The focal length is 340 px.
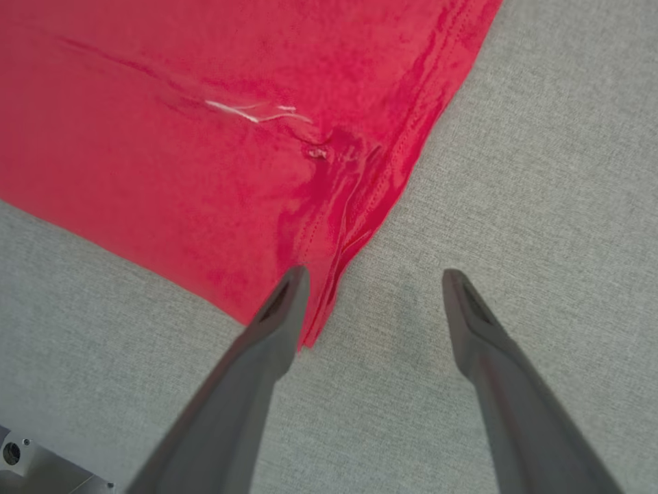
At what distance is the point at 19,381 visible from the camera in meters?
0.21

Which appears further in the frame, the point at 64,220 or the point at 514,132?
the point at 64,220

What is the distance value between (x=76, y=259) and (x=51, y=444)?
11.9cm

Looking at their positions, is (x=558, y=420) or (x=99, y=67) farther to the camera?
(x=99, y=67)

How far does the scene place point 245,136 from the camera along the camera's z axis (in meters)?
0.17

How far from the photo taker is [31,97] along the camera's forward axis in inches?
7.34

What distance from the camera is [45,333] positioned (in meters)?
0.20

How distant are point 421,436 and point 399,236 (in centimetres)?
10.7

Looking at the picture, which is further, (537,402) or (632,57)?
(632,57)

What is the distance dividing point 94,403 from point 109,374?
0.02 meters

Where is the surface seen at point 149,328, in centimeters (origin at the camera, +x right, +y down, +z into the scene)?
(-9.5, 4.4, 18.8)

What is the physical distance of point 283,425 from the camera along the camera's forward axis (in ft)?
0.60

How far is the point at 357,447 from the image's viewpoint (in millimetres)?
179

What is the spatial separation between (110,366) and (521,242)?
23.0 cm

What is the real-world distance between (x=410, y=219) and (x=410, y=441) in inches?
4.61

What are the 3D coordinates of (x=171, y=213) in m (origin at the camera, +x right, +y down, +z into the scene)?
(-0.079, -0.017, 0.178)

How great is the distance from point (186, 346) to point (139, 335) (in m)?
0.03

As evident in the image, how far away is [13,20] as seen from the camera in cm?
18.8

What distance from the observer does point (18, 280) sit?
0.20 meters

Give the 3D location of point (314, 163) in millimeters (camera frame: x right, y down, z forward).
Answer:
(-7, -41, 169)

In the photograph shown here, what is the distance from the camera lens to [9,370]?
206 mm
